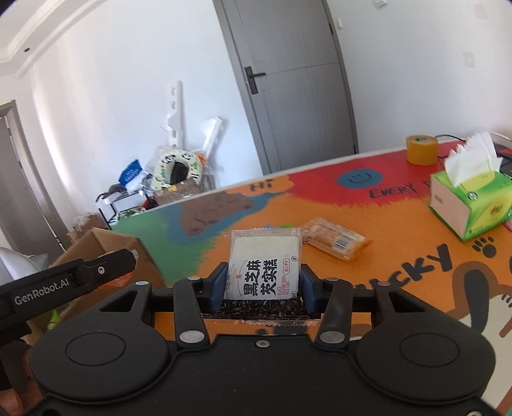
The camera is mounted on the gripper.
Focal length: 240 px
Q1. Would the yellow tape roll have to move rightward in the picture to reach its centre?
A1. no

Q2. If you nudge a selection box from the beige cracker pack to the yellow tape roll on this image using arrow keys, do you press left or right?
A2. right

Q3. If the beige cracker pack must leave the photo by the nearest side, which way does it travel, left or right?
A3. right

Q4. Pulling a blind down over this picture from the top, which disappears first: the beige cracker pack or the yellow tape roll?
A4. the yellow tape roll

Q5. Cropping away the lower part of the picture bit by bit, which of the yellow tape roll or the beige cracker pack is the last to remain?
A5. the yellow tape roll

